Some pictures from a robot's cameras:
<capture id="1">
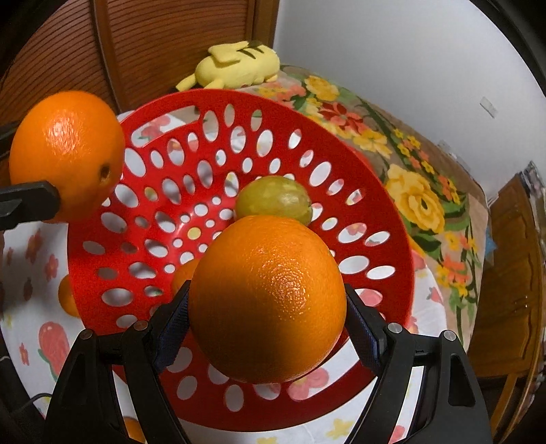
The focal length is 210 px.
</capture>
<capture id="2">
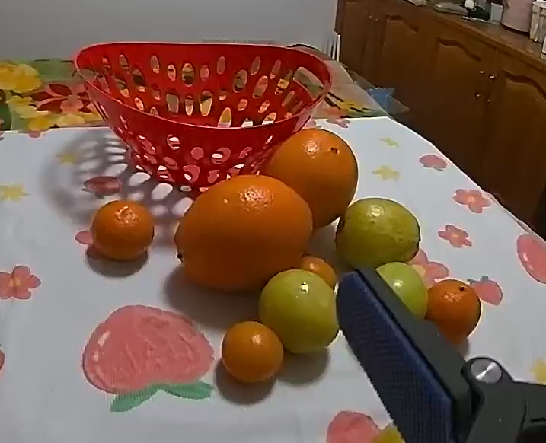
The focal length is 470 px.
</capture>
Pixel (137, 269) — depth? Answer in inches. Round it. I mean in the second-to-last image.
6

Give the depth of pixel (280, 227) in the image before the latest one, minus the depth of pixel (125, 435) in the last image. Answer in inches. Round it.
-5

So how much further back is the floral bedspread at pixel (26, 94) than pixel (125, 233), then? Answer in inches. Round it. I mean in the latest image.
33

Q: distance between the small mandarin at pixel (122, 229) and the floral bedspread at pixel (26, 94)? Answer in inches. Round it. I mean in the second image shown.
42

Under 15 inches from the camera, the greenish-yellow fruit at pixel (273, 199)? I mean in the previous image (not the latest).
Yes.

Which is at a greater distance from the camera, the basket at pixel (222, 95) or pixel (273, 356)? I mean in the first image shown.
basket at pixel (222, 95)

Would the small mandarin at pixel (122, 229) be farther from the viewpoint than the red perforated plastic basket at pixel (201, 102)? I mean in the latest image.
No.

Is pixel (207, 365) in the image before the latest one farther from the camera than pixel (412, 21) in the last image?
No.

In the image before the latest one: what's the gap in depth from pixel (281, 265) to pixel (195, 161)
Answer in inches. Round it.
5

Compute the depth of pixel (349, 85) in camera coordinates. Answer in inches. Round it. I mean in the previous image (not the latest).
58

